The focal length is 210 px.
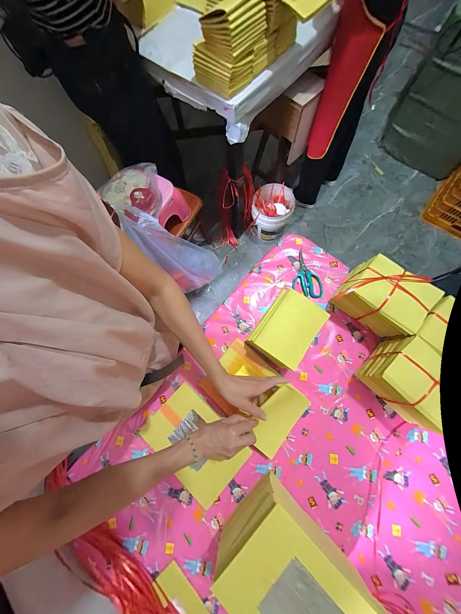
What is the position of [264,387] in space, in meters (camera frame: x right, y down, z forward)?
(0.071, 0.165, 0.441)

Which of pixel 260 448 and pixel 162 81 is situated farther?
pixel 162 81

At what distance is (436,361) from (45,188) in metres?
0.65

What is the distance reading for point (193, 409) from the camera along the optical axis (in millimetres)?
540

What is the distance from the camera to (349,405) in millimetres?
544

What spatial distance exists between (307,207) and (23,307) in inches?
64.90

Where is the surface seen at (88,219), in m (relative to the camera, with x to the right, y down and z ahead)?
(-0.124, -0.077, 0.188)

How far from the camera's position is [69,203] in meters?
0.17

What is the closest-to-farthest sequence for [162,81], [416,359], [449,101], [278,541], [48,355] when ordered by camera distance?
[48,355] < [278,541] < [416,359] < [162,81] < [449,101]

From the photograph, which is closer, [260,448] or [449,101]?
[260,448]

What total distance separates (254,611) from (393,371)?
1.510ft

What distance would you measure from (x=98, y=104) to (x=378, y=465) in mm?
1533

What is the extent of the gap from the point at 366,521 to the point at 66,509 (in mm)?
600

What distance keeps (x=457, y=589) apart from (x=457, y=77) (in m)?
1.88

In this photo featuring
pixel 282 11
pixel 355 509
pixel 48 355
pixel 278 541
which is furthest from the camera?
pixel 282 11

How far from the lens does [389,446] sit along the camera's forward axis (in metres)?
0.52

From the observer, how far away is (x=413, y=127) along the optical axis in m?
1.26

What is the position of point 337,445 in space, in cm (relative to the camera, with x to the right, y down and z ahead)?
(26.1, 33.7, 52.2)

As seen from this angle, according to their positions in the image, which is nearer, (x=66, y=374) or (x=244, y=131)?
(x=66, y=374)

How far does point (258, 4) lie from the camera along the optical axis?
590mm

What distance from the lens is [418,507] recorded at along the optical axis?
1.586 feet

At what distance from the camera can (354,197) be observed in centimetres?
147.9

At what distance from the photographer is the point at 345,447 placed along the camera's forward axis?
520 mm
